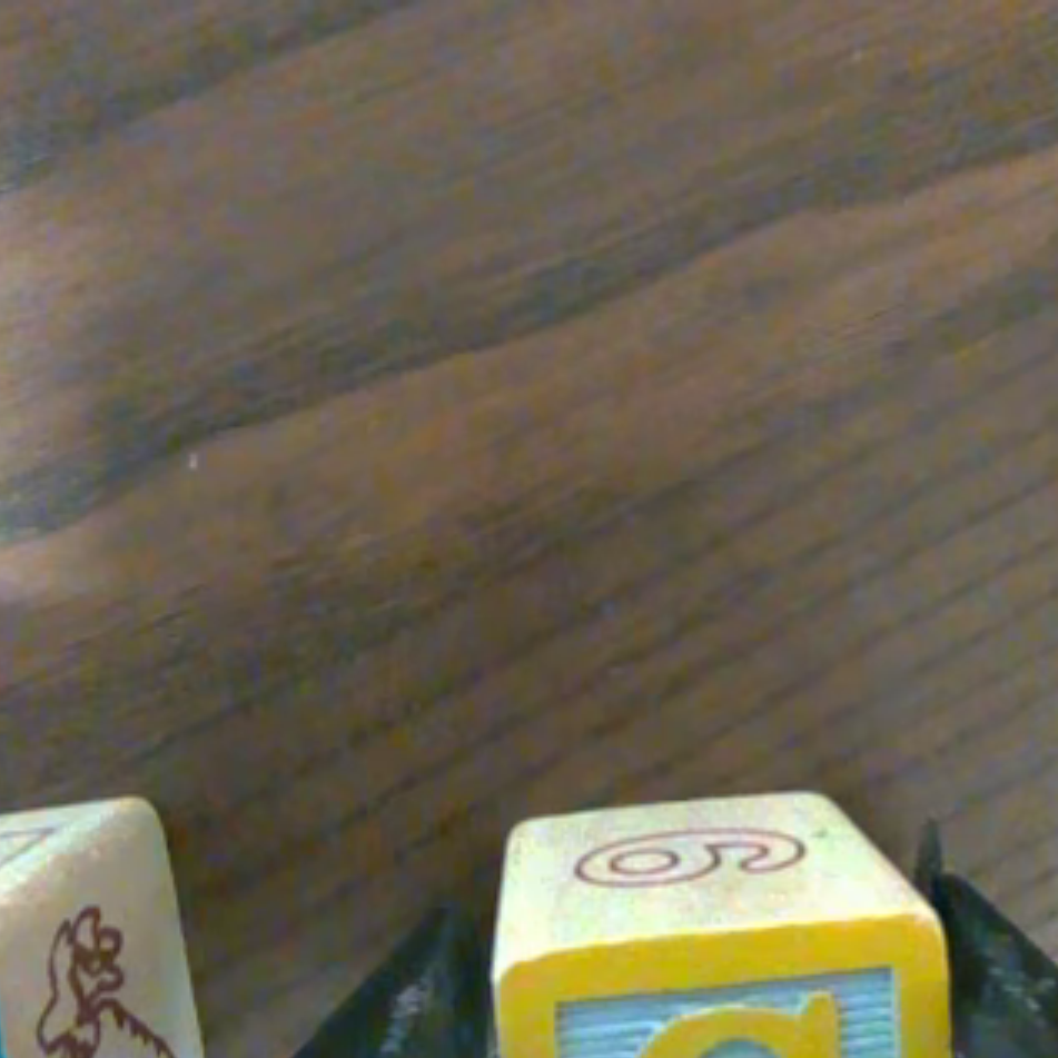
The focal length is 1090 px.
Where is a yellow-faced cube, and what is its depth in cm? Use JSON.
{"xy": [722, 946], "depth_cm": 7.4}
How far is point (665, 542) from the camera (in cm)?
9.7
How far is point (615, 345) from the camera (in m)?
0.10
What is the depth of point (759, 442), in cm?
9.8
